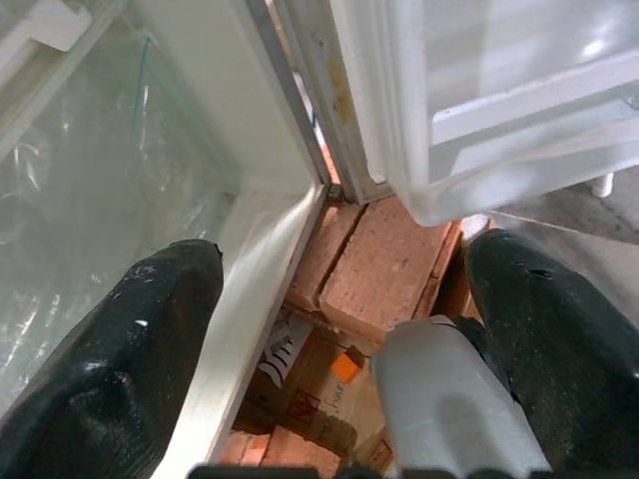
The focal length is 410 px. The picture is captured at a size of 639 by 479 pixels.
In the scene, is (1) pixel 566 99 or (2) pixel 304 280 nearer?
(1) pixel 566 99

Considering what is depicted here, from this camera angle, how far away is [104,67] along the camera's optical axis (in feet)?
0.92

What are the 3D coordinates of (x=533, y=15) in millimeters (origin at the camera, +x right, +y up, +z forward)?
(152, 159, 289)

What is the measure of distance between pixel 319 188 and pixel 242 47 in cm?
18.5

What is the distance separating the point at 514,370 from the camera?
8.2cm

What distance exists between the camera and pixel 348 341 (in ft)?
1.94

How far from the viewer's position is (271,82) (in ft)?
1.04

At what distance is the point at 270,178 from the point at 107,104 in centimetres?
18.0

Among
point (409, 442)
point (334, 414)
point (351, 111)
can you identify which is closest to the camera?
point (409, 442)

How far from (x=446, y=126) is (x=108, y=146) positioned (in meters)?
0.24

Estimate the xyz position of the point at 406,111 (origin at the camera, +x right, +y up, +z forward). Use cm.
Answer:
(4.7, 7.0, 22.4)

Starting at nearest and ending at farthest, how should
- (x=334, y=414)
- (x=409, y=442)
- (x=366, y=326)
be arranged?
(x=409, y=442)
(x=366, y=326)
(x=334, y=414)

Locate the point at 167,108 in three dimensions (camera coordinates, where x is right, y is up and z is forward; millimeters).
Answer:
(-131, 111, 347)

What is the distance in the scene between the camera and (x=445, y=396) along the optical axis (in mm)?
210

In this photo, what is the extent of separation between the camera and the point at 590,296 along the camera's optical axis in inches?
2.63

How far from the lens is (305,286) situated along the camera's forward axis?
460mm

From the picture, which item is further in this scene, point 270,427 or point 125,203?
point 270,427

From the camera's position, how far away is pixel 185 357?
7.8 cm

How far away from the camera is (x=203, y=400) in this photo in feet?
1.25

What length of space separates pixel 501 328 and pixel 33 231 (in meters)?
0.30

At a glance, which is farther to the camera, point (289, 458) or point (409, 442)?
point (289, 458)

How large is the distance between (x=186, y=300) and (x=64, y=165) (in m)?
0.26
